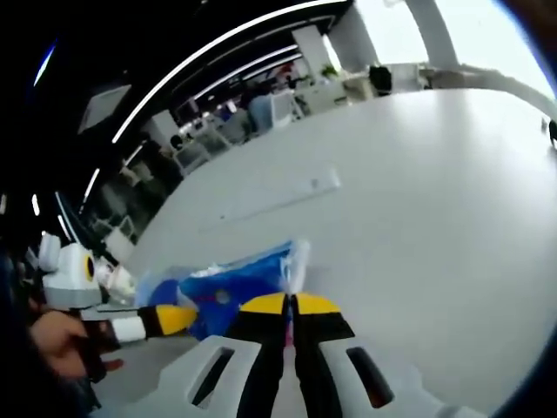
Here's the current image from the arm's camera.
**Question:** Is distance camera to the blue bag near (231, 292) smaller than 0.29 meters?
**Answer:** Yep

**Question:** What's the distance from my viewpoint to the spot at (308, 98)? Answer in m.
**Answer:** 2.472 meters

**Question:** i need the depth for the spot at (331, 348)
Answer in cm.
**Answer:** 5.5 centimeters

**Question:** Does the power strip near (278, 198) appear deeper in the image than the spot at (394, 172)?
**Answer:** Yep

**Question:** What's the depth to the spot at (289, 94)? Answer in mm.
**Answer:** 1950 millimeters

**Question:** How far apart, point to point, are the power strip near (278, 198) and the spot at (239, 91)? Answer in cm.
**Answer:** 316.1 centimeters

